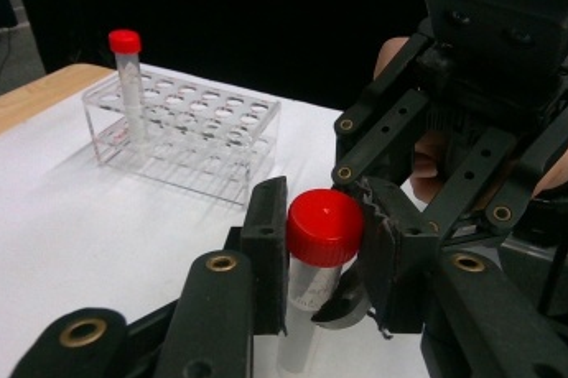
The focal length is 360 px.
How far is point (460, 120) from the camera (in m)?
0.145
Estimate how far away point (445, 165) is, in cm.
17.4
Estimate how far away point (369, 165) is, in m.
0.139
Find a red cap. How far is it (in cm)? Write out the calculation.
Pixel: (323, 225)
Edges: (325, 189), (325, 267)
Size in the image = 267 - 189 = 78 px
Physical size: about 2.2 cm
Depth = focal length * physical size / size in the image = 360 * 2.2 / 78 = 10.2 cm
